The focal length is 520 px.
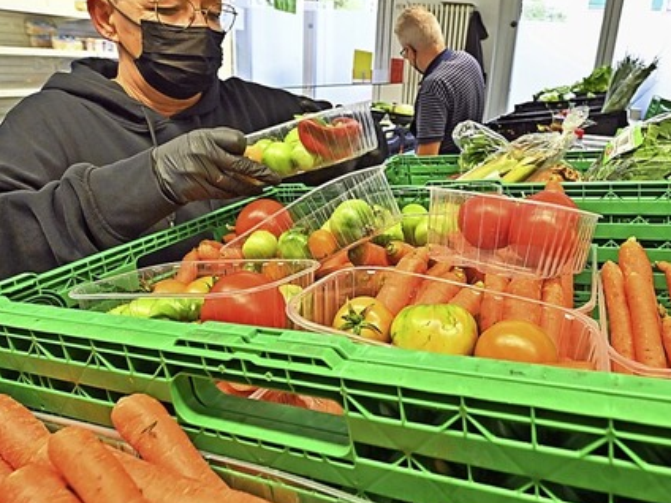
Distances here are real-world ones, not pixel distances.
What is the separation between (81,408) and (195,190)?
41 cm

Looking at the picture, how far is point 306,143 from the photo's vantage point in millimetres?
1137

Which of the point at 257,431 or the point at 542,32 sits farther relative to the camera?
the point at 542,32

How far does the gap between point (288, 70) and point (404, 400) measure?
19.0 feet

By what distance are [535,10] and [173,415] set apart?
597 cm

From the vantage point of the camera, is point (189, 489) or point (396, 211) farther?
point (396, 211)

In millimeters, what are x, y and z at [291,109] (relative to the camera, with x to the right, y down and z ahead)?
(-145, -472, 1693)

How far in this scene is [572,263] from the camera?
0.86 metres

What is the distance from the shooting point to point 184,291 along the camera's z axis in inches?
28.7

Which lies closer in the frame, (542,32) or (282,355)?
(282,355)

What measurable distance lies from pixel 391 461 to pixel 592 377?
18 cm

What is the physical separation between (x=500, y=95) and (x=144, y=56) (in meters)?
5.22

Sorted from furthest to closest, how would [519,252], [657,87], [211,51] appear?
[657,87] > [211,51] > [519,252]

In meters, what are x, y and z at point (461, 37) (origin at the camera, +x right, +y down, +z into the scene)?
(1.30, -2.22, 5.26)

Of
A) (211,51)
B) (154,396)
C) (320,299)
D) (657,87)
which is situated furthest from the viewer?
(657,87)

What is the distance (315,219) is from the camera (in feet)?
3.26

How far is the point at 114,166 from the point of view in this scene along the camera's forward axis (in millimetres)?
875

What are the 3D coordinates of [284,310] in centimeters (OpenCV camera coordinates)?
(-7, 8, 70)

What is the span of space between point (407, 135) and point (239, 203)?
3153 millimetres

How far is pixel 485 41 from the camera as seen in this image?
17.7 ft

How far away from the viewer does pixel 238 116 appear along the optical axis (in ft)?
5.03

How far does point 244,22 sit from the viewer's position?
508 cm

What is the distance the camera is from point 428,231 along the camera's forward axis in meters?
0.99
